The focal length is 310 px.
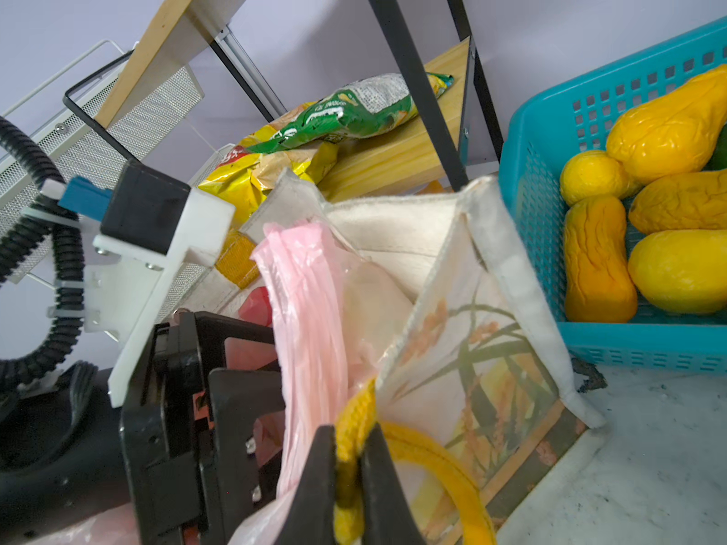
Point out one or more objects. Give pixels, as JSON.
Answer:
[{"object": "yellow woven handle", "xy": [433, 462]}]

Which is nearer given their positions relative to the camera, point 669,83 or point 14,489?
point 14,489

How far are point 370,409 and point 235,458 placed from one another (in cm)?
6.5

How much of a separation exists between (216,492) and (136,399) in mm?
44

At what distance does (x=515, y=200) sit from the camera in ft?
0.864

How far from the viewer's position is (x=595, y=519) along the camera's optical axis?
21.3 centimetres

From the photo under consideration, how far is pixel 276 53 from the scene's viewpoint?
537 millimetres

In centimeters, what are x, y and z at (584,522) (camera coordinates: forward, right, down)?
(21.5, 14.4, 15.3)

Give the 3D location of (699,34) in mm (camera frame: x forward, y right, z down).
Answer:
(253, 263, -175)

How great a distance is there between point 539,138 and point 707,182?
0.131 metres

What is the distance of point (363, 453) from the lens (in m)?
0.080

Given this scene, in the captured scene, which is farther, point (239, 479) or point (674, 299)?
point (674, 299)

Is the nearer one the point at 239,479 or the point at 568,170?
the point at 239,479

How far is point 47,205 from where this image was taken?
0.107 metres

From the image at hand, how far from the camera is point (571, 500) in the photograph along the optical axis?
0.733 ft

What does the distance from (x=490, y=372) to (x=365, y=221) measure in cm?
8.2

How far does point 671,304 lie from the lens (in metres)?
0.226

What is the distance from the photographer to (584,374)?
0.853ft
